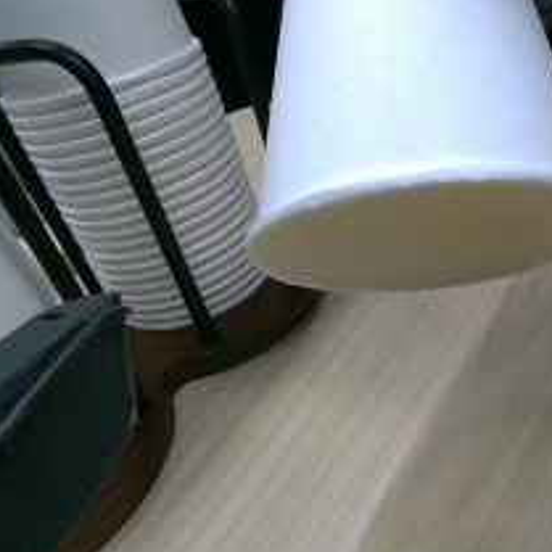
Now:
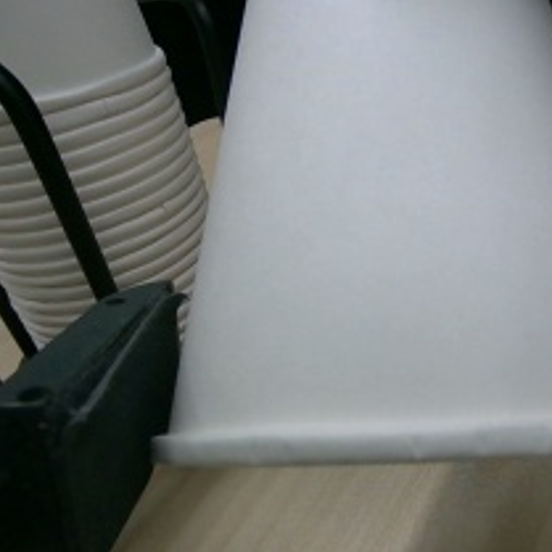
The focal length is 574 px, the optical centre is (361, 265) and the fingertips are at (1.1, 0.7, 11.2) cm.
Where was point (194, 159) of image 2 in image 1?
[229, 132]
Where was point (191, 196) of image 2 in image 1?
[228, 162]
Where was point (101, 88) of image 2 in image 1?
[153, 71]
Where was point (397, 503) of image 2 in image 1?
[415, 394]
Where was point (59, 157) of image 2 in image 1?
[127, 128]
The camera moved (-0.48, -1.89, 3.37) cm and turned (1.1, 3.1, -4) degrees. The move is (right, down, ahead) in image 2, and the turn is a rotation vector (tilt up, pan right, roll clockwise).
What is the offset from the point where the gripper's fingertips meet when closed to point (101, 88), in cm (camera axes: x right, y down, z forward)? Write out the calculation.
Match in image 1: (153, 71)
Lens distortion: small
With the camera's turn undone = (153, 71) rotated by (-1.1, -3.1, 4) degrees = (133, 64)
Shift in x = 133 − 101 = 32 px
Pixels from centre = 133 − 361 = -228 px
Depth = (focal length × move right − pixels from centre × move ahead) ÷ shift = (574 × (-0.48) − (-228) × 3.37) ÷ 32 = (-275.52 − (-768.36)) ÷ 32 = 492.84 ÷ 32 = 15.4 cm
Right of the camera = (x − centre x) × depth ÷ focal length = (101 − 361) × 15.4 ÷ 574 = -7.0 cm
Down from the camera = (y − centre y) × depth ÷ focal length = (88 − 265) × 15.4 ÷ 574 = -4.7 cm
Offset = (right, down, depth) − fingertips = (-7.0, -4.7, 15.4) − (1.1, 0.7, 11.2) = (-8.1, -5.4, 4.2) cm
Between the fingers? no
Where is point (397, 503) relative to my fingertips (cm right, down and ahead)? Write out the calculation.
Match in image 1: (415, 394)
Lens distortion: small
With the camera's turn undone = (415, 394) rotated by (-1.1, -3.1, 4) degrees = (374, 408)
Shift in y = 408 − 503 = -95 px
Pixels from centre = 408 − 265 = 143 px
Depth = (focal length × move down − pixels from centre × move ahead) ÷ shift = (574 × (-1.89) − 143 × 3.37) ÷ (-95) = (-1084.86 − 481.91) ÷ (-95) = -1566.77 ÷ (-95) = 16.5 cm
Right of the camera = (x − centre x) × depth ÷ focal length = (397 − 361) × 16.5 ÷ 574 = 1.0 cm
Down from the camera = (y − centre y) × depth ÷ focal length = (503 − 265) × 16.5 ÷ 574 = 6.8 cm
Offset = (right, down, depth) − fingertips = (1.0, 6.8, 16.5) − (1.1, 0.7, 11.2) = (-0.1, 6.1, 5.3) cm
Between the fingers? no
